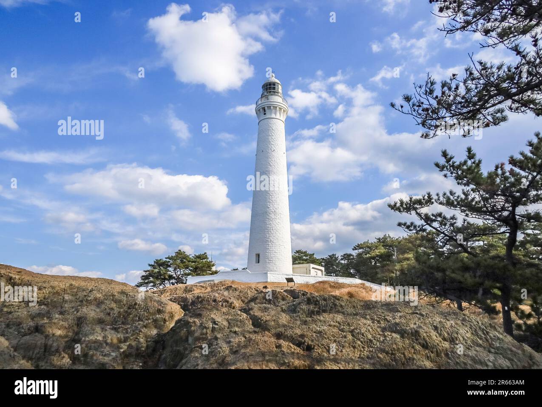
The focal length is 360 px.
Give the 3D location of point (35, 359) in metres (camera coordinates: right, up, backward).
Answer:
(-2.81, -1.85, -4.24)

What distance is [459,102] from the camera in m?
9.14

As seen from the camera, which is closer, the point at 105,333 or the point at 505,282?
the point at 105,333

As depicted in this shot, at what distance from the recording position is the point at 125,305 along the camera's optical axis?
16.9 feet

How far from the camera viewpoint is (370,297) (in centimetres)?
1610

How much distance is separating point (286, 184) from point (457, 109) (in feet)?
66.6

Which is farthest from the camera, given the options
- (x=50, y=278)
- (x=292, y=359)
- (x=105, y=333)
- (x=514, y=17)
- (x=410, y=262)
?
(x=410, y=262)

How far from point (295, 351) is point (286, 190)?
25362 mm

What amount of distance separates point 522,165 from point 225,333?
12.5 m

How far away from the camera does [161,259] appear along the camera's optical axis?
118ft

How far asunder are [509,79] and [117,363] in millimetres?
9902

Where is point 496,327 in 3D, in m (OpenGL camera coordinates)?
(3.02, -1.66, -4.80)

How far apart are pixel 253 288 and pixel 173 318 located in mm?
4312

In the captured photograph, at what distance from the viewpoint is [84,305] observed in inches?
200

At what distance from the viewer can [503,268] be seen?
1246cm

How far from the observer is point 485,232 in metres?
15.1

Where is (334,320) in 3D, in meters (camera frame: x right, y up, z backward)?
(0.80, -1.48, -4.53)

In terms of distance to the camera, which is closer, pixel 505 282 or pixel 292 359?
pixel 292 359

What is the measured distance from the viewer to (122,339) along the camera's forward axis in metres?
4.55

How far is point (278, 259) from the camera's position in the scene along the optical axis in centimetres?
2724

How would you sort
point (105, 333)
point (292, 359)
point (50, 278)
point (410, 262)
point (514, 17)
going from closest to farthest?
point (292, 359) < point (105, 333) < point (50, 278) < point (514, 17) < point (410, 262)

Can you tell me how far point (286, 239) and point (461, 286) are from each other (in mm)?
15689

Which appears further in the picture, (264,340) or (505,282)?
(505,282)
